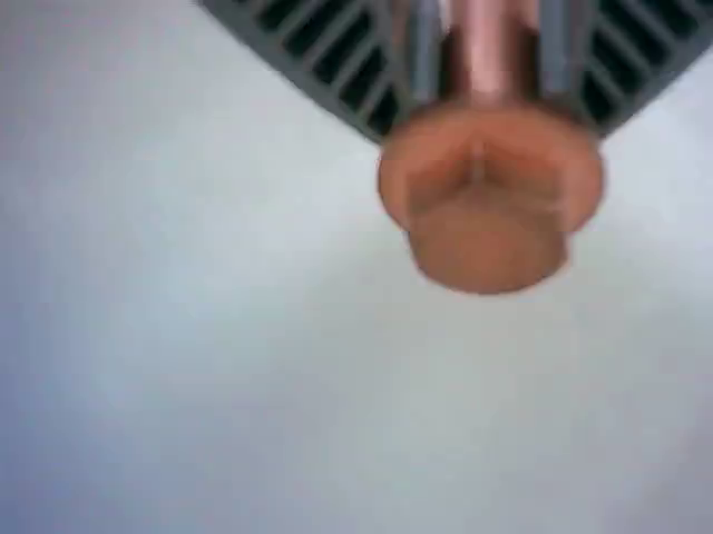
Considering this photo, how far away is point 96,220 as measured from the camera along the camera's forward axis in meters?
0.144

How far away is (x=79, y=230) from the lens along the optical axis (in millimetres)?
146

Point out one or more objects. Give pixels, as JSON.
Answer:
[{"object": "bolt", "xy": [490, 213]}]

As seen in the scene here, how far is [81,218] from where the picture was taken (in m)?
0.144

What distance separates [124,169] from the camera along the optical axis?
5.38 inches

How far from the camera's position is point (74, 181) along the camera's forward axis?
0.139m

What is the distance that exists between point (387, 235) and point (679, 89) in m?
0.080

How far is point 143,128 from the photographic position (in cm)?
13.1

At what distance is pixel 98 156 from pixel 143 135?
14mm

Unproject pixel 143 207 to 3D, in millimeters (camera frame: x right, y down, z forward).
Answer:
(-60, -17, 142)

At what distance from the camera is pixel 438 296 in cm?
15.3

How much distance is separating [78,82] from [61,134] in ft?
0.049

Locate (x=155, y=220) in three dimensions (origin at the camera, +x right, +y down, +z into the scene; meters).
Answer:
(-0.057, -0.013, 0.144)

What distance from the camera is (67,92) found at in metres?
0.128

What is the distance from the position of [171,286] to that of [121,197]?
0.098ft
